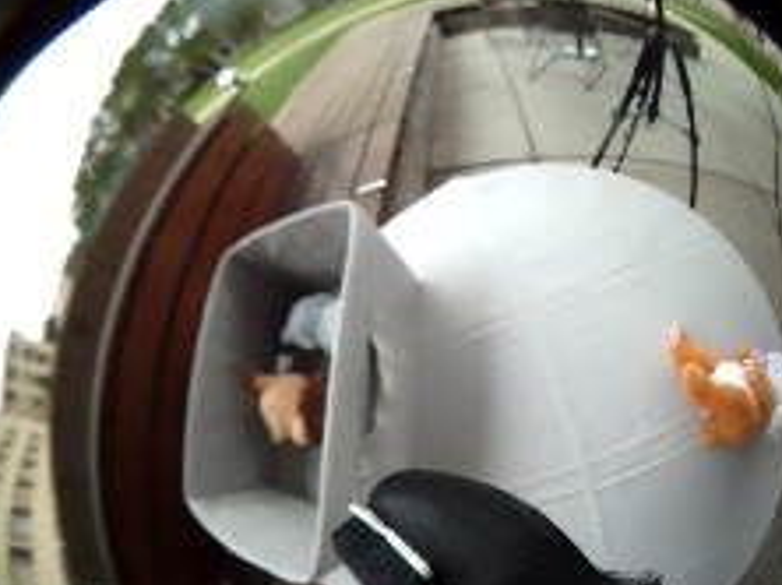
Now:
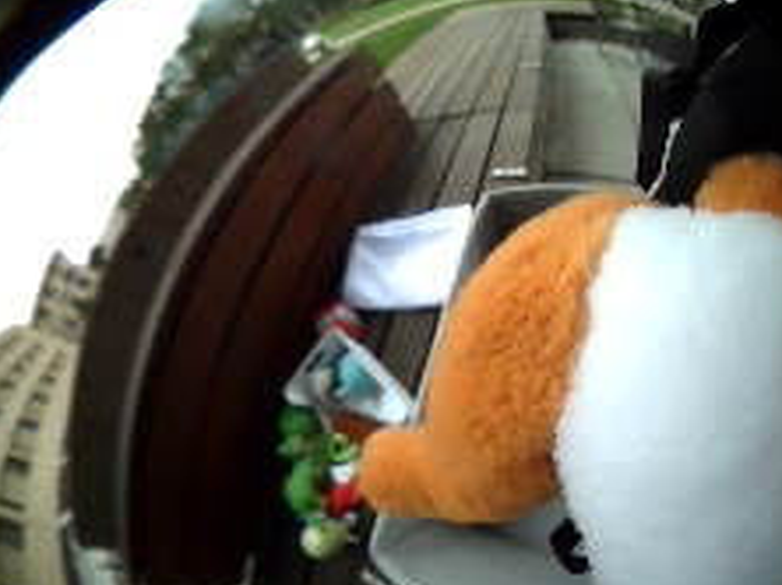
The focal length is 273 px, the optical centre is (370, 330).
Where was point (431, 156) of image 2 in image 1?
[312, 185]
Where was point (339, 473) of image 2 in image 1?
hidden
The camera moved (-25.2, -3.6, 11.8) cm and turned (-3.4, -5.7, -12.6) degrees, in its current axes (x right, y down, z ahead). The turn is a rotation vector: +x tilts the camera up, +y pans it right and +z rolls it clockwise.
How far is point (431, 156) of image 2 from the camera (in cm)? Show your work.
Match in image 1: (312, 185)
Lens distortion: too large to triangulate
Estimated depth ≈ 99.3 cm
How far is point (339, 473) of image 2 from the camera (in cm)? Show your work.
Match in image 1: hidden, so can't triangulate
Estimated depth ≈ 70.7 cm
